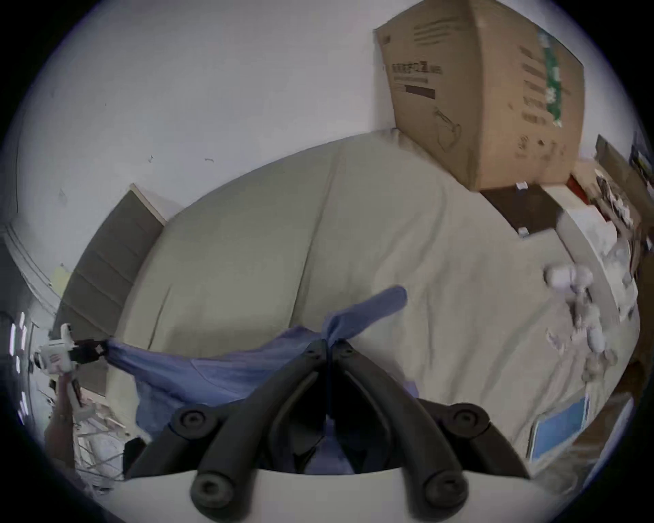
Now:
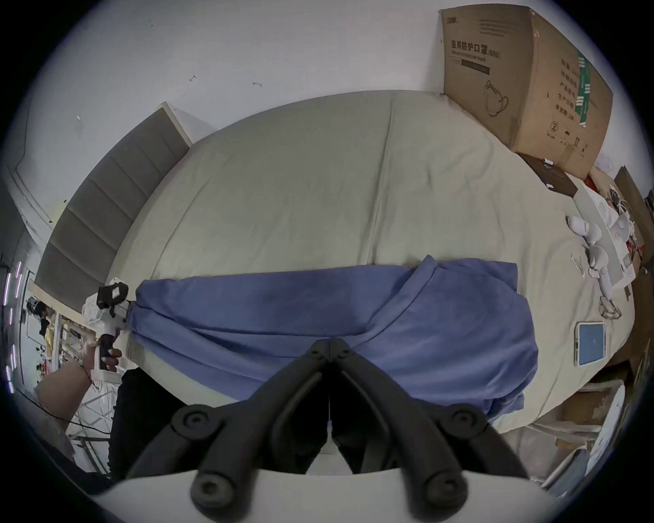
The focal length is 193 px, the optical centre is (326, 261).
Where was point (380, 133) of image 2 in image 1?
[310, 221]
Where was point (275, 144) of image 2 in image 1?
[219, 244]
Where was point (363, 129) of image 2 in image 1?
[295, 216]
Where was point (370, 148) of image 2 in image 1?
[295, 251]
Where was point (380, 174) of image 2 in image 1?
[298, 294]
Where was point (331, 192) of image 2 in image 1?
[253, 323]
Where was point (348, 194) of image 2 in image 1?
[265, 326]
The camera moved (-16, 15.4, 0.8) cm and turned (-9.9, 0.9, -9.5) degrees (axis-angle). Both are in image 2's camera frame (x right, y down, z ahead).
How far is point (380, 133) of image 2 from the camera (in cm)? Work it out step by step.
In image 1: (310, 221)
Lens distortion: too large to triangulate
Depth ≈ 41.2 cm
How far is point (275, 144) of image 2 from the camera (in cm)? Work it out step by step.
In image 1: (219, 244)
Lens distortion: too large to triangulate
Depth ≈ 49.4 cm
